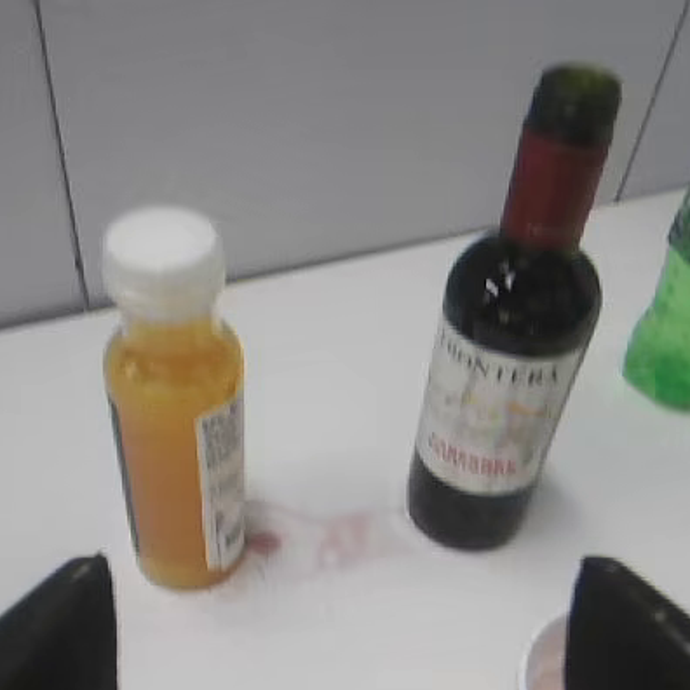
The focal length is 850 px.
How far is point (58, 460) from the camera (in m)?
0.437
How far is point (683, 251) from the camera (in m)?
0.431
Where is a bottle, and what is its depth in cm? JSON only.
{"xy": [520, 312], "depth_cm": 30.9}
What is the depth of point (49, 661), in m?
0.095
